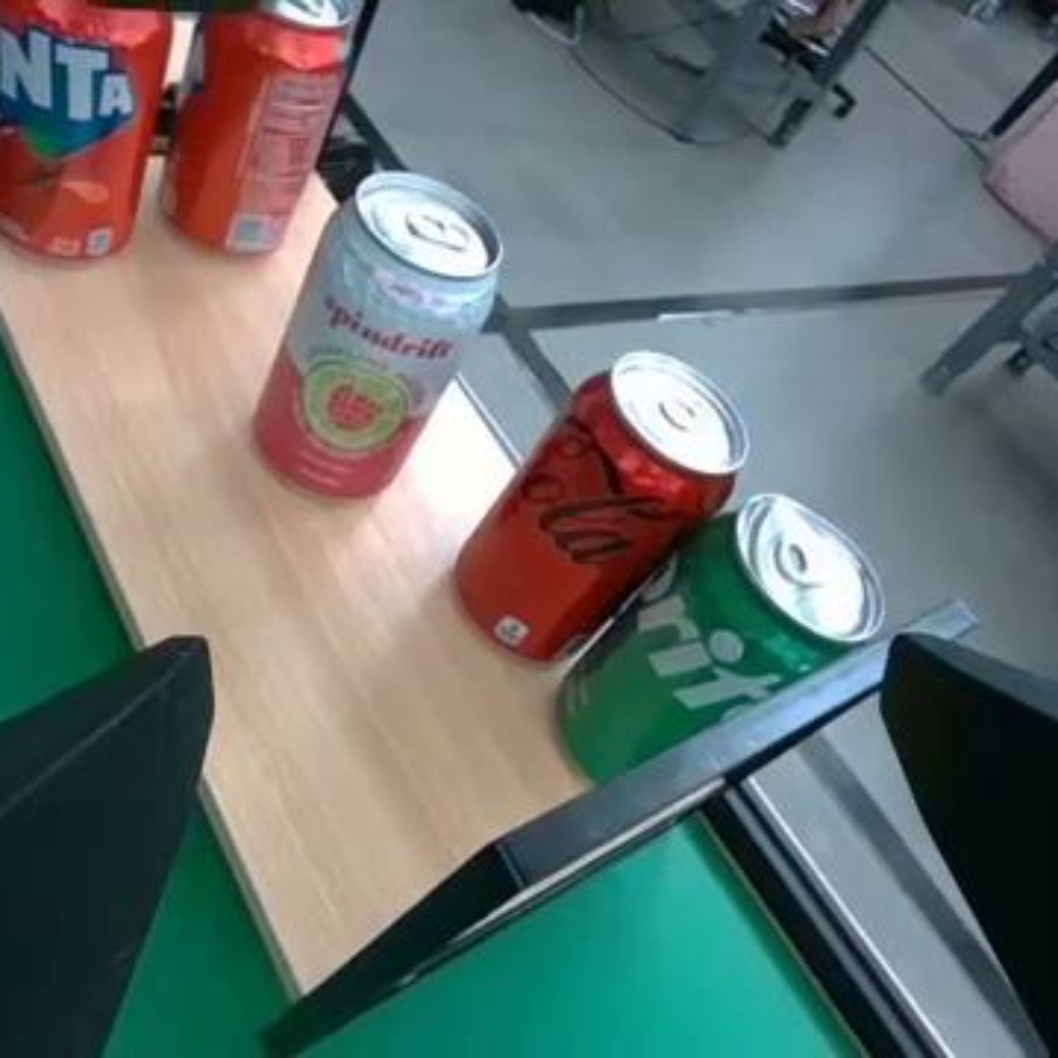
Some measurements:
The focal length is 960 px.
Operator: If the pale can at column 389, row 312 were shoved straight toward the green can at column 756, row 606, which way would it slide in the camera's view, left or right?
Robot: Right.
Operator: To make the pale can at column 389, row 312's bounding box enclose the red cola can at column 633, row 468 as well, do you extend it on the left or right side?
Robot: Right.
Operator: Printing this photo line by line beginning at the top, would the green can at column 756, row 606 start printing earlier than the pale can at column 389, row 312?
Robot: No.
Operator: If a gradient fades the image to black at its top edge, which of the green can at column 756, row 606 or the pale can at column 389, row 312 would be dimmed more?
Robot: The pale can.
